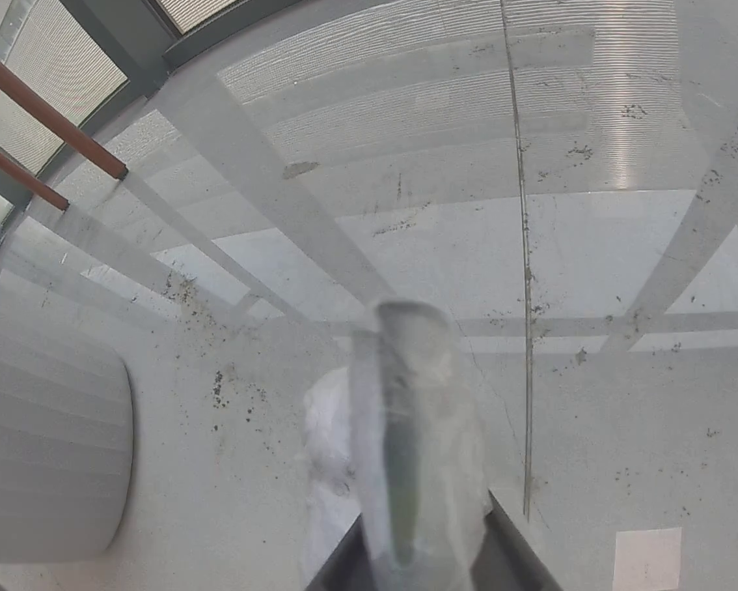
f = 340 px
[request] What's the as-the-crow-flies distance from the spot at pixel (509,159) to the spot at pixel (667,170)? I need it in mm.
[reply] 90
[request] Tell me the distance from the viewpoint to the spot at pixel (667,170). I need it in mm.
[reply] 129
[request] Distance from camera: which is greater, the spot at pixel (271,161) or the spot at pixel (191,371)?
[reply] spot at pixel (271,161)
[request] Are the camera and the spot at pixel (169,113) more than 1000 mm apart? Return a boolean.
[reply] False
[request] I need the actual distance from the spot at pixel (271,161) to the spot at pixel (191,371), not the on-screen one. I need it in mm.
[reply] 180
